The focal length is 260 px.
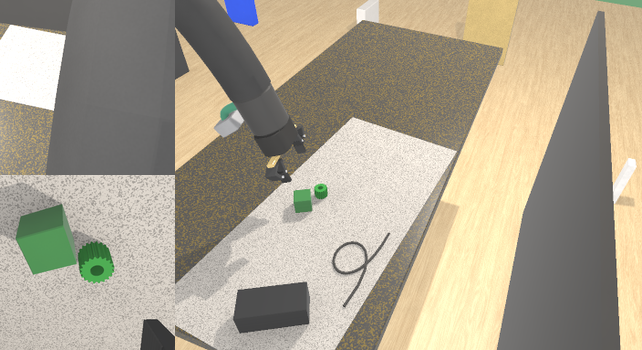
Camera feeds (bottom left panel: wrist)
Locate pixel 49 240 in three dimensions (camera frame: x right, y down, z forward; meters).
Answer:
(-0.025, -0.014, 0.165)

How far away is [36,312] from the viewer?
0.254 m

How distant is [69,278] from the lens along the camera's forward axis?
0.755 feet

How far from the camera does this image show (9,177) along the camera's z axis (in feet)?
0.553

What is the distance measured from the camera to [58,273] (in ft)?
0.741

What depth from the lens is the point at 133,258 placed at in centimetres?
22.4

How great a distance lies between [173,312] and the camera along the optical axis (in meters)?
0.271

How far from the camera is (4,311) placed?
0.250 meters

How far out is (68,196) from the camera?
0.598 feet

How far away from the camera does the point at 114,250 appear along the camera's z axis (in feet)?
0.710
